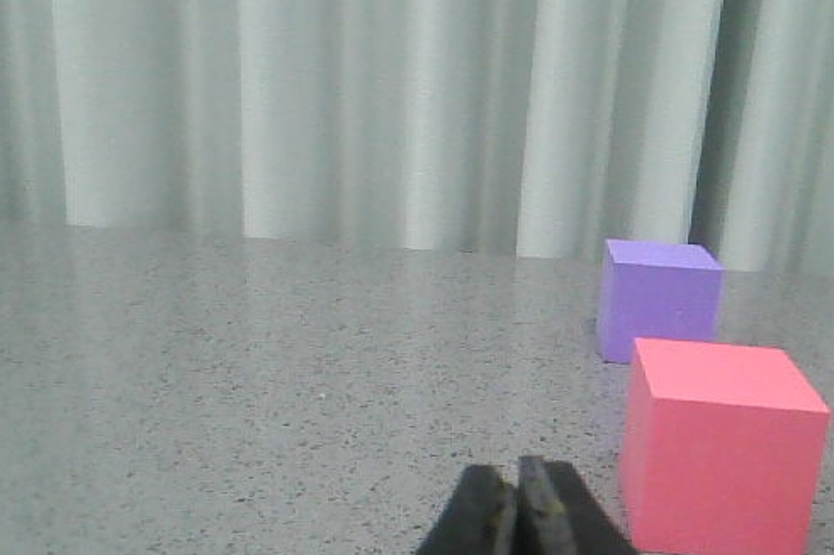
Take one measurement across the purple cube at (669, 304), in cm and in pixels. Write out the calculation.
Physical size ≈ 6.6 cm
Edges: (600, 299), (717, 308)
Size in pixels = √((717 - 600)² + (308 - 299)²) = 117 px
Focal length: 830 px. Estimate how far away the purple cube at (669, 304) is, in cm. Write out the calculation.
Depth = focal length × physical size / size in pixels = 830 × 6.6 / 117 = 46.8 cm
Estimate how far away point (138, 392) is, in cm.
39.5
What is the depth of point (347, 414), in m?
0.388
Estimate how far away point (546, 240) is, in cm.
70.7
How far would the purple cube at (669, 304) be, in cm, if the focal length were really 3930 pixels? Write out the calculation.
Depth = focal length × physical size / size in pixels = 3930 × 6.6 / 117 = 221.7 cm
